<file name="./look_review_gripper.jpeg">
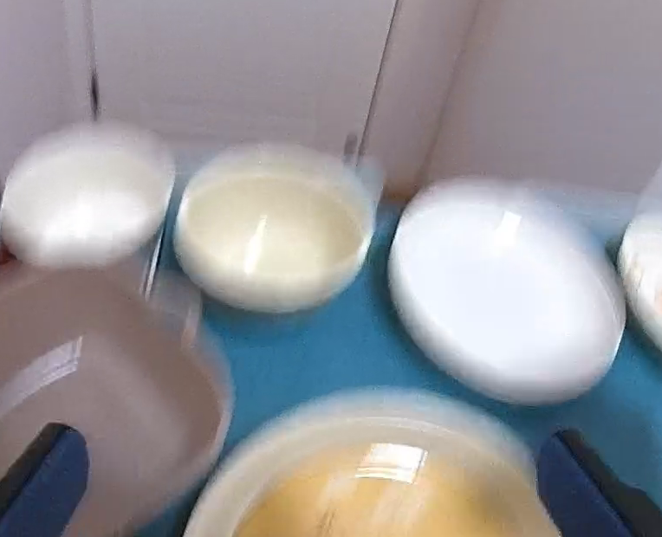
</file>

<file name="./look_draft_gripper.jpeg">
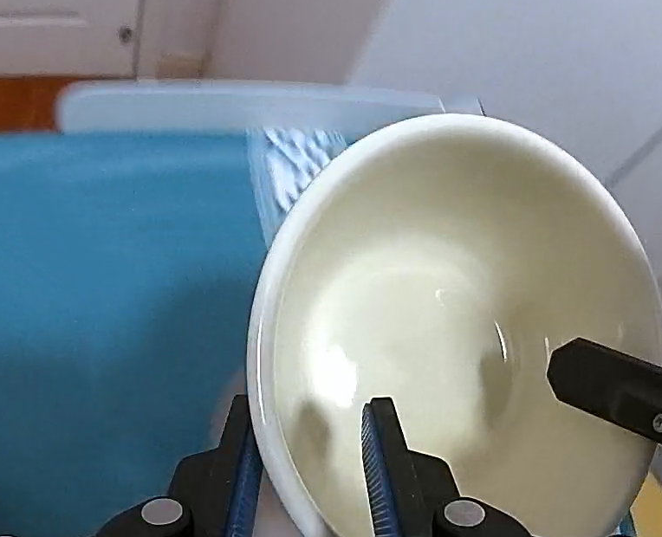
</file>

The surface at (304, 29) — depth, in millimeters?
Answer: 567 mm
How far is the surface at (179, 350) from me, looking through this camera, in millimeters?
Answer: 256 mm
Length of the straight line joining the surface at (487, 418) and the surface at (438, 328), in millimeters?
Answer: 32 mm
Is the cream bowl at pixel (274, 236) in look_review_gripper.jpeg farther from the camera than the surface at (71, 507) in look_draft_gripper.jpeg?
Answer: yes
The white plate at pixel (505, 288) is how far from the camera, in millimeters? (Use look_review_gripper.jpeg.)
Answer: 350 mm
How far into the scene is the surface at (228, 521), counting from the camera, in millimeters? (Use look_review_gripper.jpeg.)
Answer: 219 mm
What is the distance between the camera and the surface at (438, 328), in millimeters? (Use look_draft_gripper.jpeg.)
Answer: 155 mm
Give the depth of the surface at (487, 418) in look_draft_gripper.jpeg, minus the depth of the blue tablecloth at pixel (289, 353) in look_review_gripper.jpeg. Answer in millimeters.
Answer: -158 mm
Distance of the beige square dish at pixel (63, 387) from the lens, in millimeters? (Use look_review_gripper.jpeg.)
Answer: 253 mm
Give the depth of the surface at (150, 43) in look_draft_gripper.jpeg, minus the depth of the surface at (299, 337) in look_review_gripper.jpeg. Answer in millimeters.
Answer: 764 mm
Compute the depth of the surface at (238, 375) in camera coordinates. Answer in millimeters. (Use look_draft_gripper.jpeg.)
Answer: 262 mm
